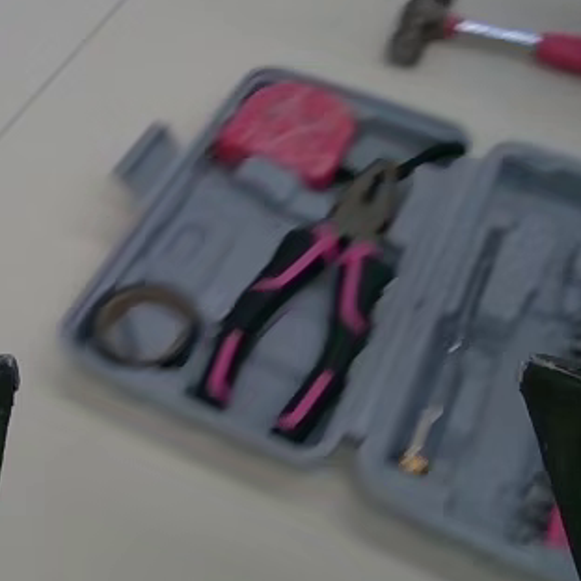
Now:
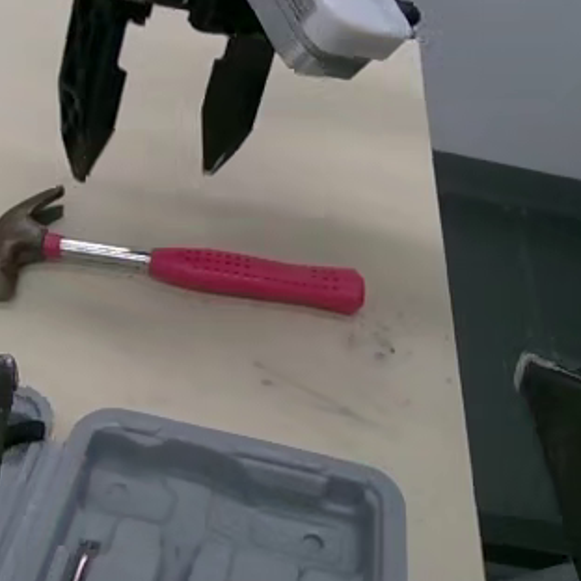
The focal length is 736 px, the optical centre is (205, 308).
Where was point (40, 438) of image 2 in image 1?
[460, 153]
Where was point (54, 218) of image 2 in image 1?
[451, 5]
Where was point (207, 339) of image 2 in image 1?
out of view
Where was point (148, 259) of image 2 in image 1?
[534, 42]
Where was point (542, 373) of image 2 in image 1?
on the gripper
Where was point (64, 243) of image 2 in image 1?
[461, 25]
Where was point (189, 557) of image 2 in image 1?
[573, 248]
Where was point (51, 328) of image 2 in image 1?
[452, 88]
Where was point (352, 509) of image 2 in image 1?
out of view
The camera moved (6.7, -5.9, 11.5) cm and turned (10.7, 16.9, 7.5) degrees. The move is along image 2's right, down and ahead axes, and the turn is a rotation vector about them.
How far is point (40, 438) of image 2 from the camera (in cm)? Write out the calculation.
Match in image 1: (460, 153)
Lens distortion: small
Without the rotation = (460, 153) rotated by (-10.7, -16.9, -7.5) degrees = (219, 282)
Disparity in x = 219 − 40 = 179 px
Pixels from centre = 219 − 205 = 14 px
Depth = (focal length × move right − pixels from centre × move ahead) ÷ disparity = (736 × 6.7 − 14 × 11.5) ÷ 179 = (4931.2 − 161) ÷ 179 = 4770.2 ÷ 179 = 26.6 cm
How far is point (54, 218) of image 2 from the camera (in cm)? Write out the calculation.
Match in image 1: (451, 5)
Lens distortion: small
Without the rotation = (451, 5) rotated by (-10.7, -16.9, -7.5) degrees = (190, 153)
Disparity in x = 190 − 54 = 136 px
Pixels from centre = 190 − 205 = -15 px
Depth = (focal length × move right − pixels from centre × move ahead) ÷ disparity = (736 × 6.7 − (-15) × 11.5) ÷ 136 = (4931.2 − (-172.5)) ÷ 136 = 5103.7 ÷ 136 = 37.5 cm
